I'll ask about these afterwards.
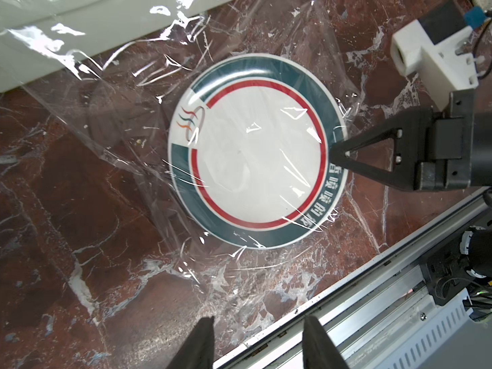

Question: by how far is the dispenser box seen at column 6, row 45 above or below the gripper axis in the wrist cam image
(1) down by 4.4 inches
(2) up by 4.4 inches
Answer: 2

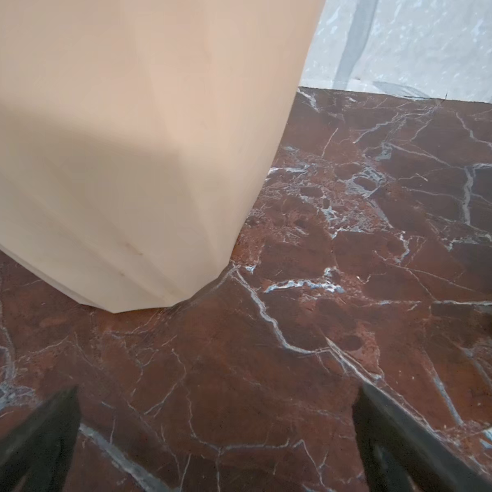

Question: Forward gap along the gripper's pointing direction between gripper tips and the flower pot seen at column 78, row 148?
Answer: 0.3 inches

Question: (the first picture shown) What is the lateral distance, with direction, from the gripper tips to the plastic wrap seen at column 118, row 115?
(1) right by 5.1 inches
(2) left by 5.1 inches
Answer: 2

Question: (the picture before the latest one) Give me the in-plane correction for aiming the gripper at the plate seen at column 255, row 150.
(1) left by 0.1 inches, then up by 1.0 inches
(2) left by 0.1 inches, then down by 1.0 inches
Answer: 1

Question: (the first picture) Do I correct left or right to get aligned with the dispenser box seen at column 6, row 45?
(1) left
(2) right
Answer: 1

